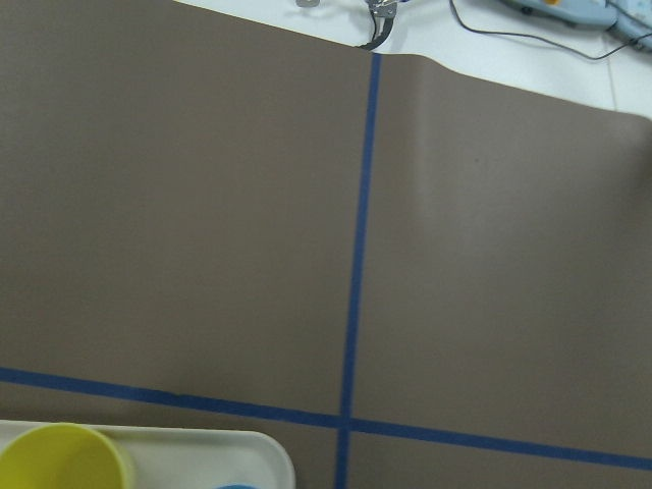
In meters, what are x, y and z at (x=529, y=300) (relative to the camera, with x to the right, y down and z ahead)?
(0.195, 0.051, 0.456)

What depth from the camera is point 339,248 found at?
1.438 ft

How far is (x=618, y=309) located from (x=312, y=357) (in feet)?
1.029

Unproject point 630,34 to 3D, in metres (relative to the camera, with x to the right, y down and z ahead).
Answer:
(0.496, -0.349, 0.769)

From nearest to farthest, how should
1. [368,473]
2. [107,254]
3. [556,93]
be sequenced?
[368,473] → [107,254] → [556,93]

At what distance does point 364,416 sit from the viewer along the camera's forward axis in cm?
38.8

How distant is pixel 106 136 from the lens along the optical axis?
1.427ft

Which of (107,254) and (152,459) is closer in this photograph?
(152,459)

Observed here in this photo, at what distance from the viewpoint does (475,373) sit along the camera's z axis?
0.419 meters

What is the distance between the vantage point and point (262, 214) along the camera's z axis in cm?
43.6

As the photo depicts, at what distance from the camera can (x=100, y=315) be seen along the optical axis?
1.239 feet

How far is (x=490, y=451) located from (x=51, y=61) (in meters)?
0.534

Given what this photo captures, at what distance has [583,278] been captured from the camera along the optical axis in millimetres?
477

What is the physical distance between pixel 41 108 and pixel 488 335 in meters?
0.460

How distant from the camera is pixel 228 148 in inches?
17.89

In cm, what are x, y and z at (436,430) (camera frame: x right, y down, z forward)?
(9.1, 15.3, 39.4)

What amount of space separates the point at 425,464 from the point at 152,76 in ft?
1.424

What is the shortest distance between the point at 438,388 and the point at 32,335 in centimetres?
33.0

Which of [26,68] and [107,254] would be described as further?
[26,68]

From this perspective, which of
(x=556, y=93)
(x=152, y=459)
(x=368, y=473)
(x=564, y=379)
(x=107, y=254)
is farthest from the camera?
(x=556, y=93)

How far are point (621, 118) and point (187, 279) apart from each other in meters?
0.535

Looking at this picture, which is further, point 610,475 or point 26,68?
point 26,68

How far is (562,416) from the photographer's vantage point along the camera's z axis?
0.419 m
